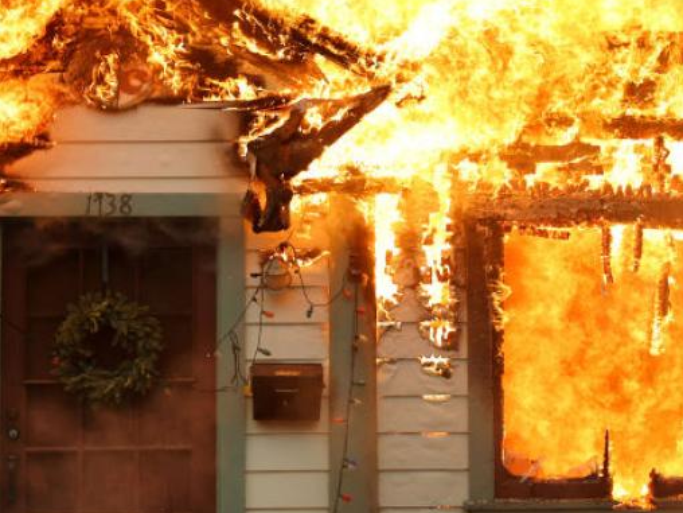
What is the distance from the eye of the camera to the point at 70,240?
852 centimetres

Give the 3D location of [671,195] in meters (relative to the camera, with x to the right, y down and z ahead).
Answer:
(2.04, -0.38, 8.07)

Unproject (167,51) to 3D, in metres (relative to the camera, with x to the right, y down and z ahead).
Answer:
(-1.08, -1.27, 8.36)

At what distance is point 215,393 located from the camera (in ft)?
27.4

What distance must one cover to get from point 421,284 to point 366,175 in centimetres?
75

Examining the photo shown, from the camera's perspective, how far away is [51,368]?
27.8 feet

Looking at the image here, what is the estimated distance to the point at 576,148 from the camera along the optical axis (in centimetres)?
807

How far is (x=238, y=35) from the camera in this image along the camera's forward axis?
27.1 feet

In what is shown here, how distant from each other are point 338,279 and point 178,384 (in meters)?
1.22

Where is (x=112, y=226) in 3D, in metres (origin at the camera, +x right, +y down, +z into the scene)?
(-1.44, -0.19, 8.48)

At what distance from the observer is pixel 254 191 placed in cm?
799

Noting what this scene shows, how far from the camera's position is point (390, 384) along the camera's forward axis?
813 cm

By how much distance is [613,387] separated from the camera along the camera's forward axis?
29.7 ft

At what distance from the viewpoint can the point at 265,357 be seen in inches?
326

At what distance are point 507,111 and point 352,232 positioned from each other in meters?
1.21

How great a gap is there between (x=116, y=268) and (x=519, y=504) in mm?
2934

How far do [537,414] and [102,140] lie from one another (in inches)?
127

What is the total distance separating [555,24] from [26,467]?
14.1ft
